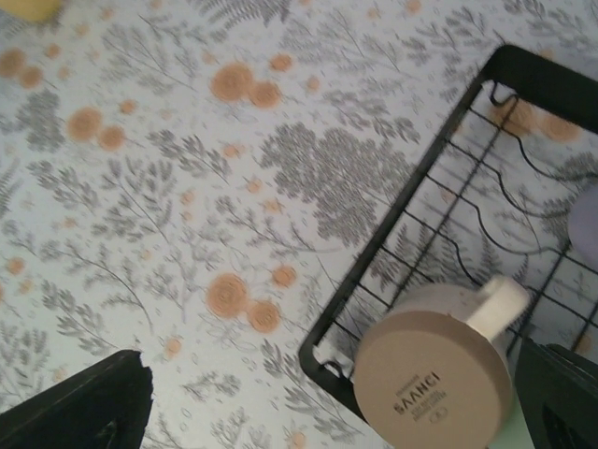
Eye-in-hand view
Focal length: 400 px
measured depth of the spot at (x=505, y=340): 30.5 centimetres.
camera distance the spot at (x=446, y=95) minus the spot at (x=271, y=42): -6.1 centimetres.
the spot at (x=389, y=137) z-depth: 37.2 centimetres.
